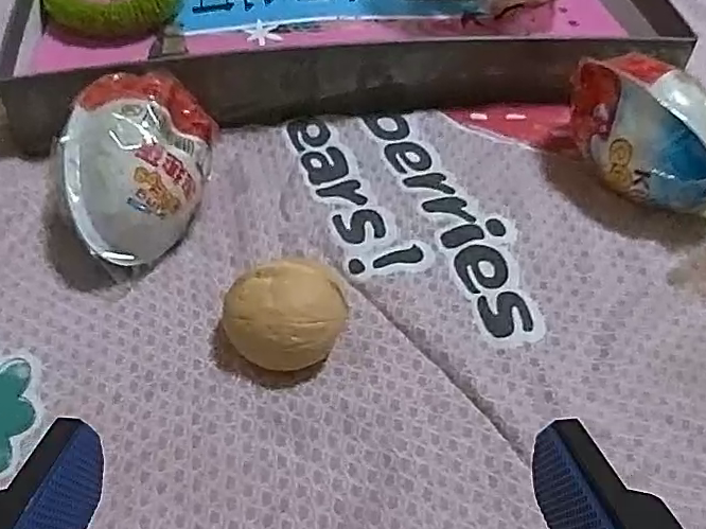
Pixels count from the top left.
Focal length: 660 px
If the photo were rotated 90 degrees counterclockwise, would the walnut at (284,316) appear above or below the blue egg toy at (658,152)? Answer: Below.
If the image were cropped to keep only x >= width / 2, would the blue egg toy at (658,152) be cut out? Answer: No.
If the photo were rotated 180 degrees, which side would the red egg toy at (136,178) end up on, left or right? Answer: Right.
